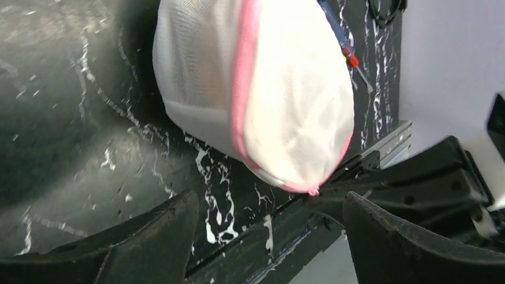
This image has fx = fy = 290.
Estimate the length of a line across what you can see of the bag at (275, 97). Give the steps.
Actual size ≈ 14.9 cm
Edge pixels: (162, 97), (352, 97)
Size in the image = 352 − 162 = 190 px
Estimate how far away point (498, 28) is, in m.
0.520
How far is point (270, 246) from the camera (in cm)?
37.8
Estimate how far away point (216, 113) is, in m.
0.176
